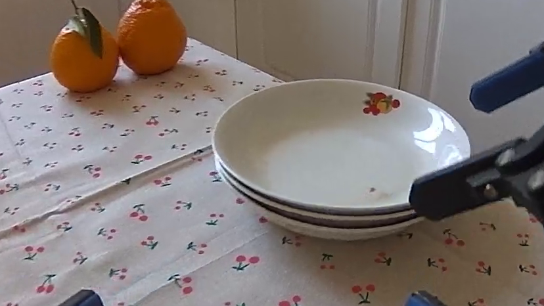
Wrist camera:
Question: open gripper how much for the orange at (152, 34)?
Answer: roughly 8 cm

